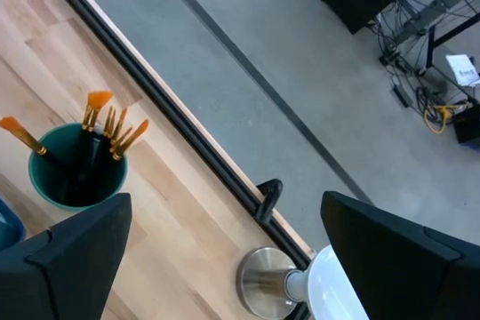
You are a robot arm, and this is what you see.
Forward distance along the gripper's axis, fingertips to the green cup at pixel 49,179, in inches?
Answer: 6.7 inches ahead.
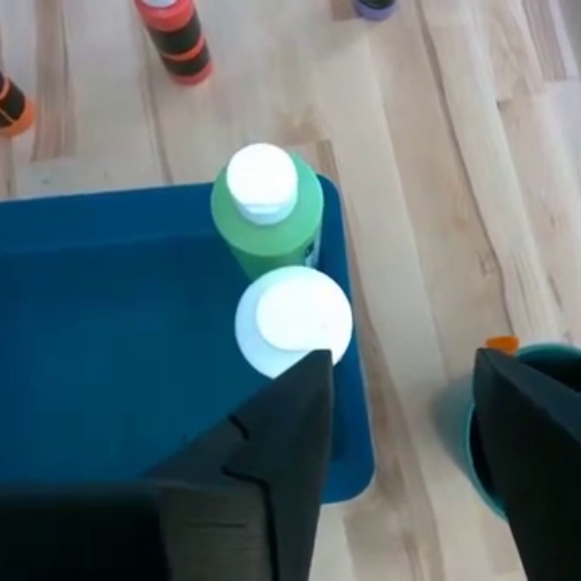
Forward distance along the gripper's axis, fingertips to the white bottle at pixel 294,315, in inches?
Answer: 3.3 inches ahead.
